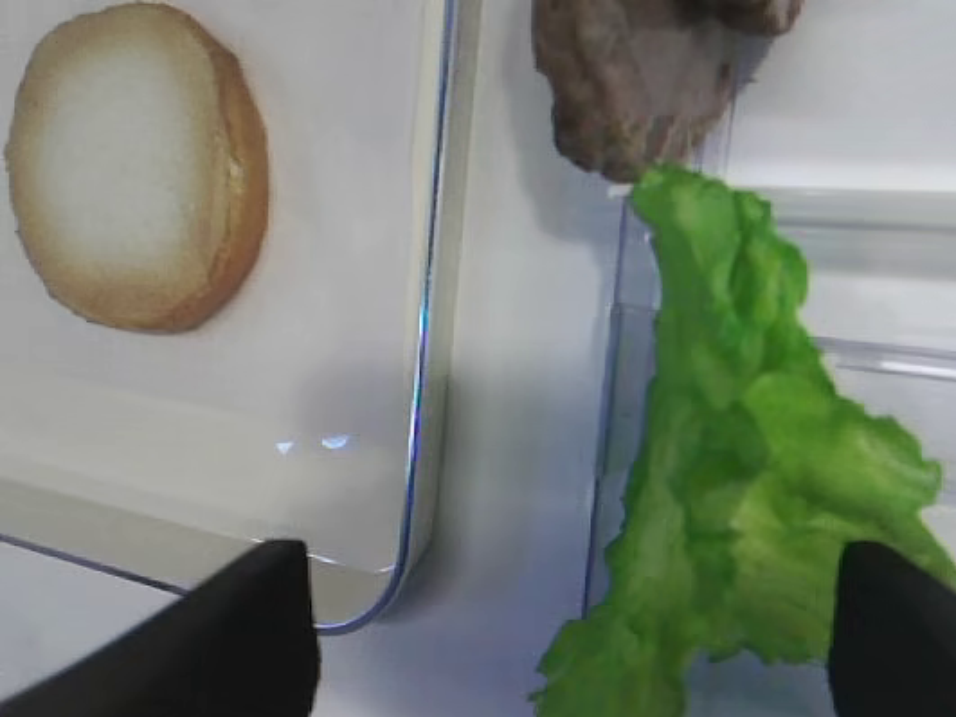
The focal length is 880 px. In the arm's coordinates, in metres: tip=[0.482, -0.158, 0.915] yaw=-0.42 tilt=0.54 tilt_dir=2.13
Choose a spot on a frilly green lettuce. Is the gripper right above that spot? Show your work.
Frilly green lettuce: pixel (739, 469)
Where the gripper would land: (647, 544)
Error right in the picture ≈ 0.016 m
Error up in the picture ≈ 0.015 m
Picture right, in the arm's axes = (cos(yaw), sin(yaw)) = (cos(-0.42), sin(-0.42)) = (0.913, -0.408)
Picture up, in the arm's axes = (-sin(yaw), cos(yaw)) = (0.408, 0.913)
Move = error right * picture right + error up * picture up = 0.016 * (0.913, -0.408) + 0.015 * (0.408, 0.913) = (0.021, 0.007) m
New position = tip + move = (0.482, -0.158) + (0.021, 0.007) = (0.503, -0.151) m
Length of the move = sqrt(0.021^2 + 0.007^2) = 0.022 m
Lined up (within 0.02 m)? 0.022 >= 0.02, so no
